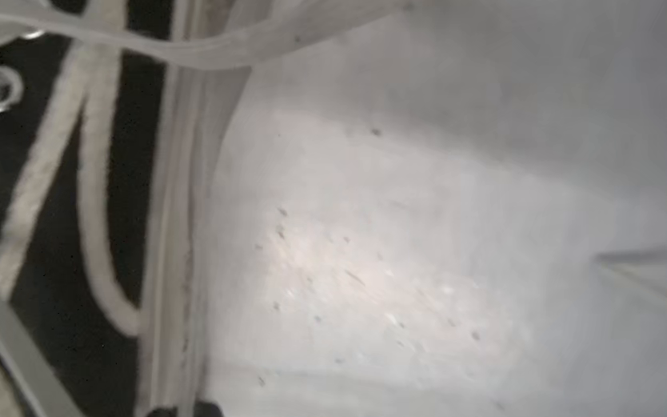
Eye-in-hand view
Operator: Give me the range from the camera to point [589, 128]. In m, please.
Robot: 0.131
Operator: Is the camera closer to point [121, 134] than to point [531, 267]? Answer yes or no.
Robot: Yes.
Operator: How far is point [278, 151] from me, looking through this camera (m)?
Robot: 0.147
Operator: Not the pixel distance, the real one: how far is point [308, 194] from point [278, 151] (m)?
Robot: 0.013
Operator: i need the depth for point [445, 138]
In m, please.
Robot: 0.137
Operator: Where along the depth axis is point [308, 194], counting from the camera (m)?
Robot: 0.150
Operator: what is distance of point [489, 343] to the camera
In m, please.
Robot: 0.154
